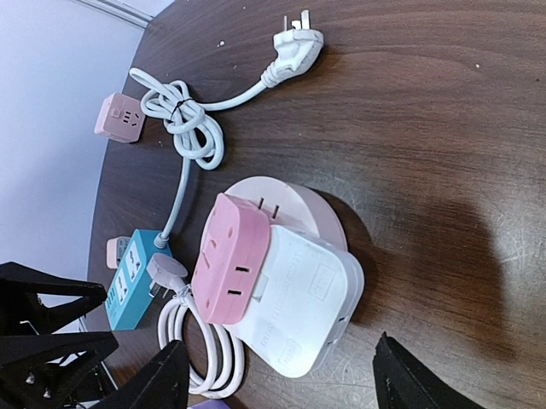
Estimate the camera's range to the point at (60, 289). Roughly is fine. 15 cm
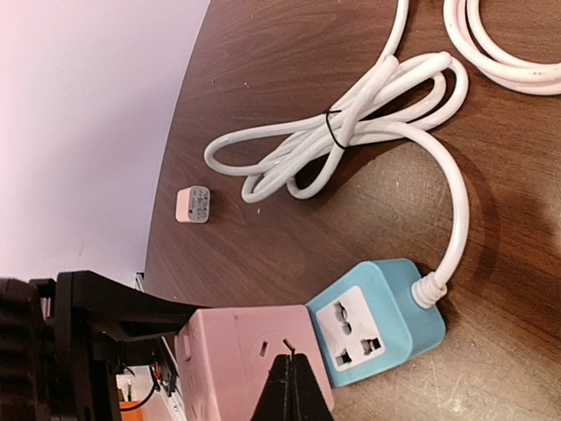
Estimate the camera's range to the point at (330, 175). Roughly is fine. 19 cm
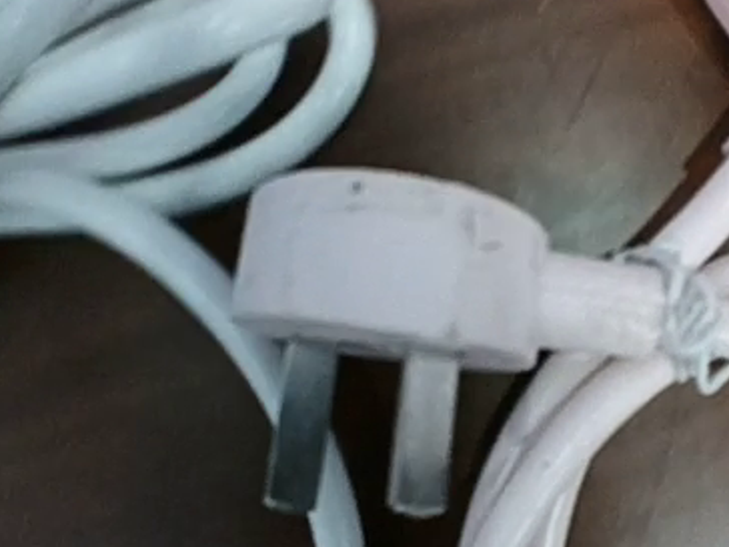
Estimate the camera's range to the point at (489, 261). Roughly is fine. 7 cm
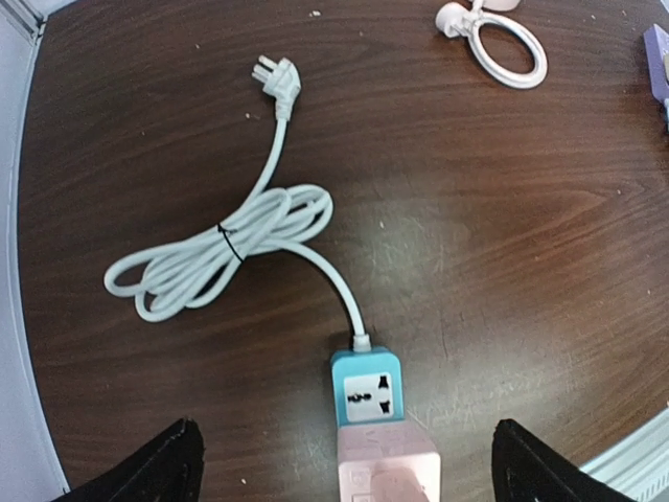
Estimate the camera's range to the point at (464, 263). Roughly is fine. 29 cm
